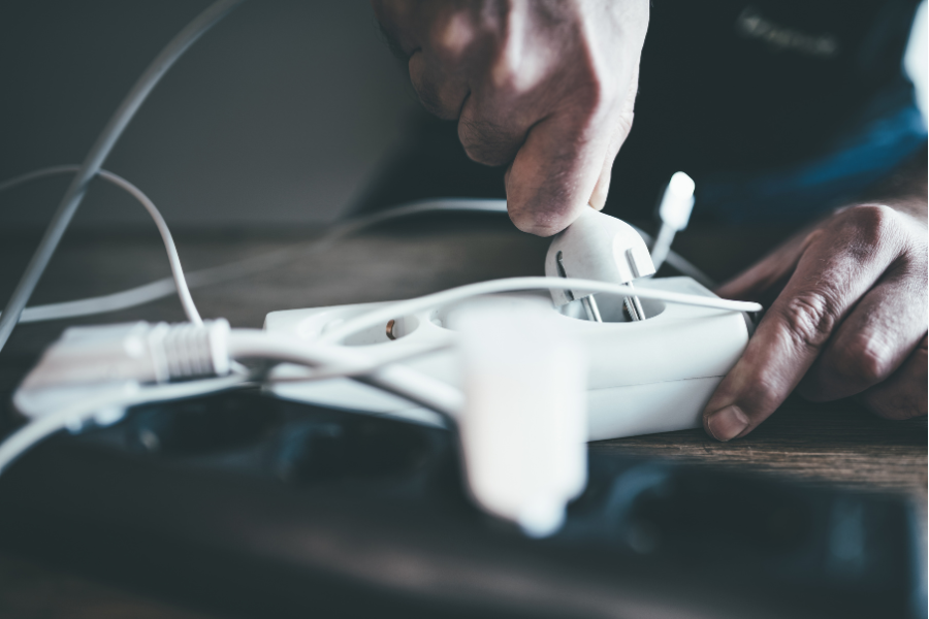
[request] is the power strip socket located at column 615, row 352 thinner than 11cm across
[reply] yes
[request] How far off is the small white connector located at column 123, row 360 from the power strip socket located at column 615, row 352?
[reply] 17.7cm
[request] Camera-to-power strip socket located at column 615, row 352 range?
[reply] 25.3cm
